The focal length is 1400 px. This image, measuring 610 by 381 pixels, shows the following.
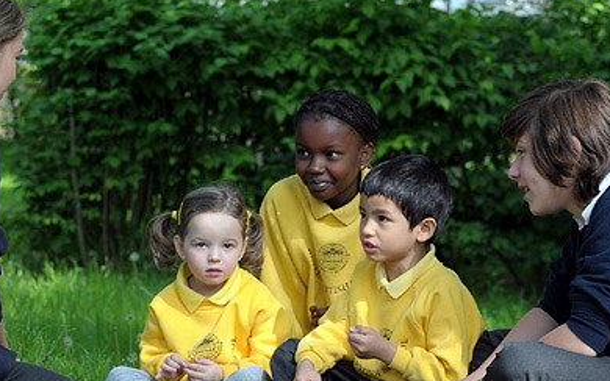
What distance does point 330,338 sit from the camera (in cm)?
508

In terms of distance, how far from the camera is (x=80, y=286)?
803cm

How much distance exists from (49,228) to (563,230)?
330cm

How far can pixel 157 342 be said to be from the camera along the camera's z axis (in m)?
5.45

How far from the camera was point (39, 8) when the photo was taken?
338 inches

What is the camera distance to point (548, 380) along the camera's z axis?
4.34 m

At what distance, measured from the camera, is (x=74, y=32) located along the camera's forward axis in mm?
8457

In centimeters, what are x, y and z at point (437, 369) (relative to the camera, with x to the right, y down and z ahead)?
(46, 62, 487)

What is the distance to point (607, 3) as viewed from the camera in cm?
838

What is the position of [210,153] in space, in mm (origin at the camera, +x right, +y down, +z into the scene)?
(-584, -227, 8616)

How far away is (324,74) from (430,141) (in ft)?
2.45

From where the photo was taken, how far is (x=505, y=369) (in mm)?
4393

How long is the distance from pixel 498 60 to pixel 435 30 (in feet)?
1.54

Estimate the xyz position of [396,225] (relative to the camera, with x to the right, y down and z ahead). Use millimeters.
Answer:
(326, 125, 4973)

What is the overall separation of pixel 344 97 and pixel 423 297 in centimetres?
109

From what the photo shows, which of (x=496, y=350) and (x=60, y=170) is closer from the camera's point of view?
(x=496, y=350)

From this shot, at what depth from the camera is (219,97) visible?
8.49 meters

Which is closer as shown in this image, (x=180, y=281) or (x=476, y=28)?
(x=180, y=281)

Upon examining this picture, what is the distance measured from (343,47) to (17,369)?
3955 millimetres

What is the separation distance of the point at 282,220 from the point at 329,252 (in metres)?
0.26

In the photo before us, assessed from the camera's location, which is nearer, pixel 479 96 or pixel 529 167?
pixel 529 167
